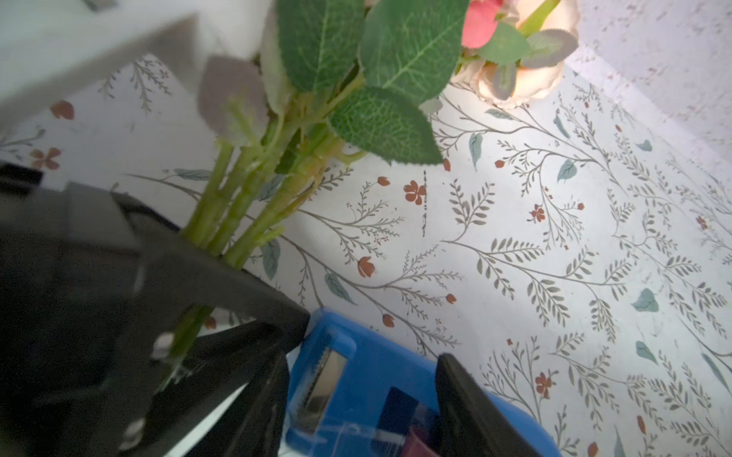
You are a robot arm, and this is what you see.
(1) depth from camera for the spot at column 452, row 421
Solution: roughly 8.2 cm
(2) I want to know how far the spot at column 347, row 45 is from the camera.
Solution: roughly 8.0 cm
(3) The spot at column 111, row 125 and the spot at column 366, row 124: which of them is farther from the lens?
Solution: the spot at column 111, row 125
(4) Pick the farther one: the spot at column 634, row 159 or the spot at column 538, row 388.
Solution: the spot at column 634, row 159
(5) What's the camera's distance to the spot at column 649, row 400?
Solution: roughly 18.6 cm
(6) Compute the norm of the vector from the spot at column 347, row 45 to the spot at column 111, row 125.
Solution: roughly 13.8 cm
